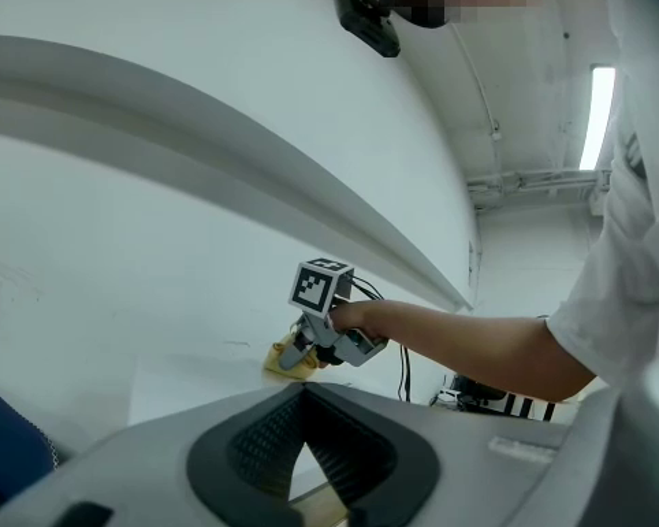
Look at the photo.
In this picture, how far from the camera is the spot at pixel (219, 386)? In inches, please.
9.5 in
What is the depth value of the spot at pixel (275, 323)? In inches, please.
23.3 in
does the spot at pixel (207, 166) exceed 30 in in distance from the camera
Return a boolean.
false
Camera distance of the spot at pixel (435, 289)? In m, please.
1.760 m
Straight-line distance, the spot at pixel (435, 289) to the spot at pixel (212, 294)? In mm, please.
1800 mm
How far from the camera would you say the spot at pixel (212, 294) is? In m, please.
0.462 m
